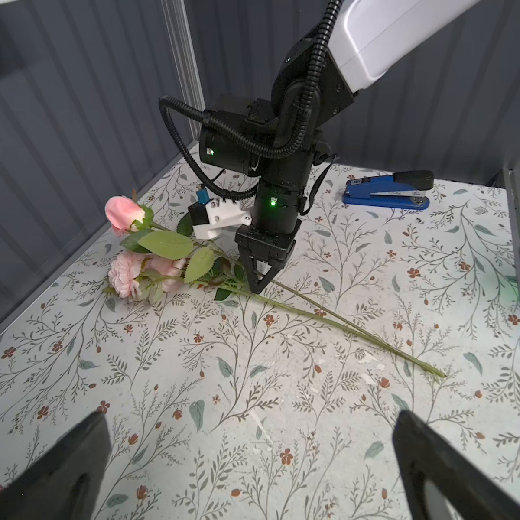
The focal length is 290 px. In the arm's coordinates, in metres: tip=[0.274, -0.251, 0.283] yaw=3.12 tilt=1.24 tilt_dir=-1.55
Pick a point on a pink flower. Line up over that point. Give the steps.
Pink flower: pixel (124, 212)
Where the gripper would land: (285, 515)
Gap right in the image ~ -0.185 m
Gap up in the image ~ 0.286 m
Image right, in the arm's axes = (cos(yaw), sin(yaw)) = (cos(3.12), sin(3.12)) = (-1.000, 0.022)
Image up, in the arm's axes = (-sin(yaw), cos(yaw)) = (-0.022, -1.000)
Move = gap right * image right + gap up * image up = -0.185 * (-1.000, 0.022) + 0.286 * (-0.022, -1.000) = (0.179, -0.290) m
Target = tip + move = (0.274, -0.251) + (0.179, -0.290) = (0.453, -0.541) m
Length of the move = sqrt(0.179**2 + (-0.290)**2) = 0.341 m
Lined up already (within 0.02 m)? 0.341 >= 0.02, so no
